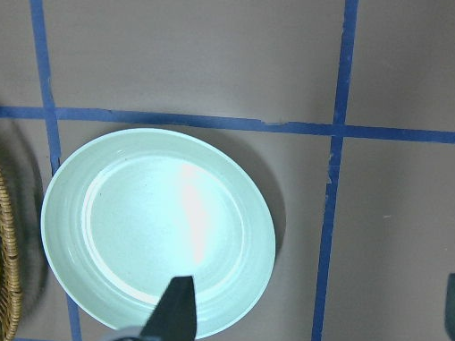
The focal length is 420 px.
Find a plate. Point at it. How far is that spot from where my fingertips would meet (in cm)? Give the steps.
Where the fingertips would meet: at (319, 286), depth ≈ 15.9 cm
Plate: at (148, 206), depth ≈ 36.1 cm
Ahead = object depth − fingertip depth = 36.1 − 15.9 = 20.2 cm
Right of the fingertips ≈ -13.3 cm
Down from the fingertips ≈ -2.0 cm
Total distance = √(ahead² + right² + down²) = √(20.2² + (-13.3)² + (-2.0)²) = 24.3 cm
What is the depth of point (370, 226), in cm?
36.8
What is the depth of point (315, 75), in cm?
32.8
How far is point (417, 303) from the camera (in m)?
0.393
